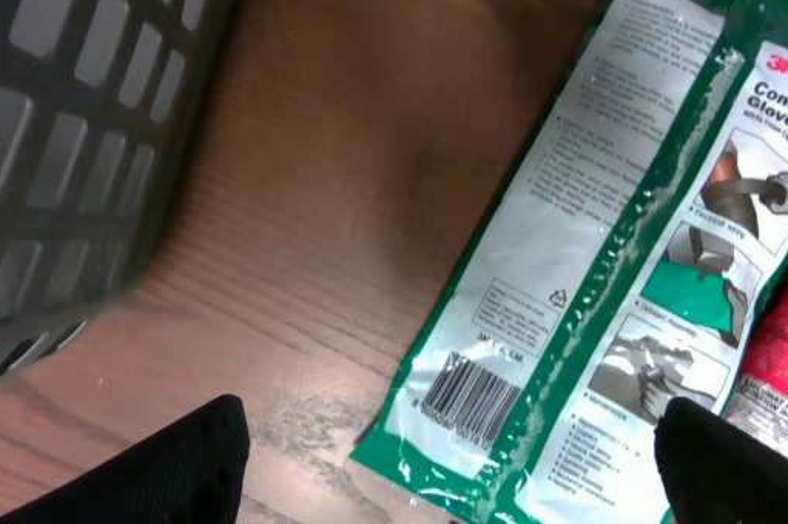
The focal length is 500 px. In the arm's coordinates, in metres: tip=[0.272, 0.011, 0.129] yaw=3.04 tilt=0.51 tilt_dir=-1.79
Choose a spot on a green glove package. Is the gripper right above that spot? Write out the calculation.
Green glove package: pixel (731, 77)
Going straight down, the gripper lands at: (426, 335)
Offset right in the picture ~ 0.136 m
Offset up in the picture ~ 0.118 m
Picture right, in the arm's axes = (cos(yaw), sin(yaw)) = (cos(3.04), sin(3.04)) = (-0.995, 0.101)
Picture up, in the arm's axes = (-sin(yaw), cos(yaw)) = (-0.101, -0.995)
Move = offset right * picture right + offset up * picture up = 0.136 * (-0.995, 0.101) + 0.118 * (-0.101, -0.995) = (-0.147, -0.104) m
New position = tip + move = (0.272, 0.011) + (-0.147, -0.104) = (0.125, -0.093) m
Distance to move = sqrt((-0.147)**2 + (-0.104)**2) = 0.180 m
Lined up (within 0.02 m)? 0.180 >= 0.02, so no
